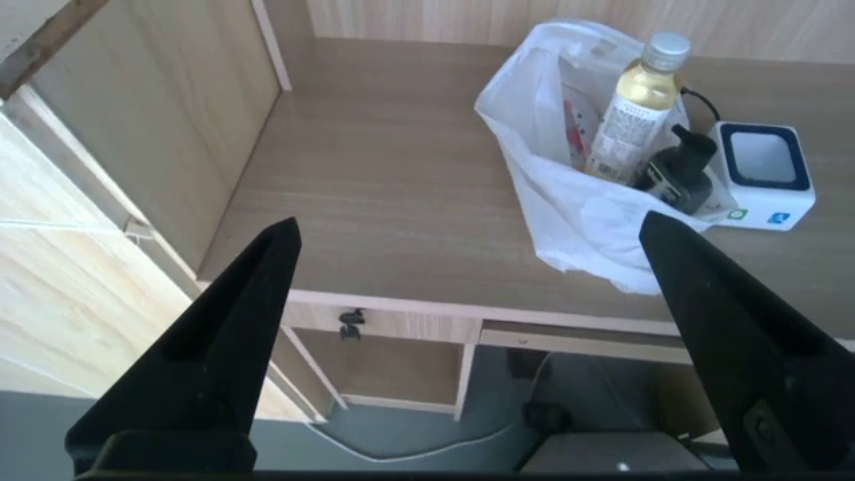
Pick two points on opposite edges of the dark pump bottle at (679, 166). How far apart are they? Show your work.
Real size ≈ 6.0 cm
Endpoints: (655, 153), (711, 183)
Apparent size = √((711 − 655)² + (183 − 153)²) = 64 px
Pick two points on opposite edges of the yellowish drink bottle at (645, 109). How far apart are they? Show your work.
Real size ≈ 5.9 cm
Endpoints: (613, 93), (664, 119)
Apparent size = √((664 − 613)² + (119 − 93)²) = 57 px
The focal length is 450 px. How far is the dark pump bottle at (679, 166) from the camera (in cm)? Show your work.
Depth = focal length × real size / apparent size = 450 × 6.0 / 64 = 42.2 cm
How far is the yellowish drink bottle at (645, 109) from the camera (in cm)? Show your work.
Depth = focal length × real size / apparent size = 450 × 5.9 / 57 = 46.6 cm
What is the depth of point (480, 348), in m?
1.18
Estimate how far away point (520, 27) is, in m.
0.69
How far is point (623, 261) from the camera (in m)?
0.44
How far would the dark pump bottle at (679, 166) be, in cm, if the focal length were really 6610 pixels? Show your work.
Depth = focal length × real size / apparent size = 6610 × 6.0 / 64 = 619.7 cm
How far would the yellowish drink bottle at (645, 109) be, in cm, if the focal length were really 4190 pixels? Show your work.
Depth = focal length × real size / apparent size = 4190 × 5.9 / 57 = 433.7 cm
